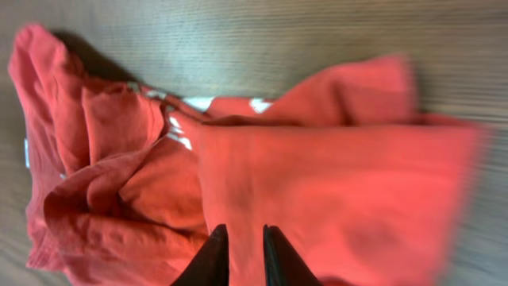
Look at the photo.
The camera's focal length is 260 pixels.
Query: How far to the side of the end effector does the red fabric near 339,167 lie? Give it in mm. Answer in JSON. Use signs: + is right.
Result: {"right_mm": 51}
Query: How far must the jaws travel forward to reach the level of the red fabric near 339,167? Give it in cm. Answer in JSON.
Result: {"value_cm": 5.8}
